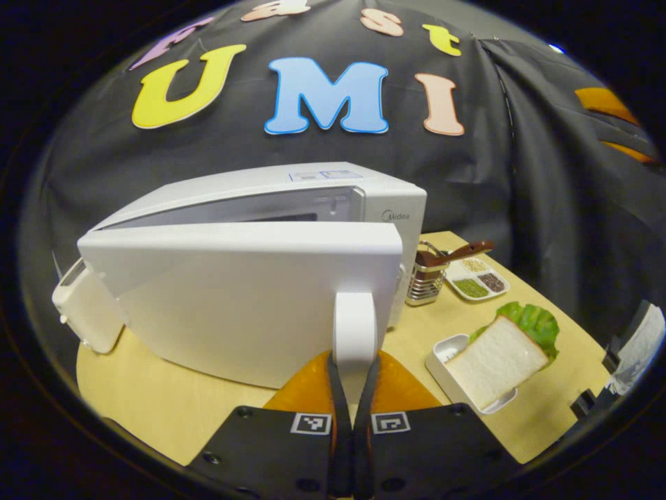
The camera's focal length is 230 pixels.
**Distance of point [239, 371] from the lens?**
0.207 m

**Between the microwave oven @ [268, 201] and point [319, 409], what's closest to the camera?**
point [319, 409]

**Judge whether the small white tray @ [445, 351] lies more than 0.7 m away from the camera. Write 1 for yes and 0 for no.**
0

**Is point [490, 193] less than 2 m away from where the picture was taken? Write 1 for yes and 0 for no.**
1

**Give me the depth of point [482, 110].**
0.556 m

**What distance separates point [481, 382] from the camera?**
0.186 m

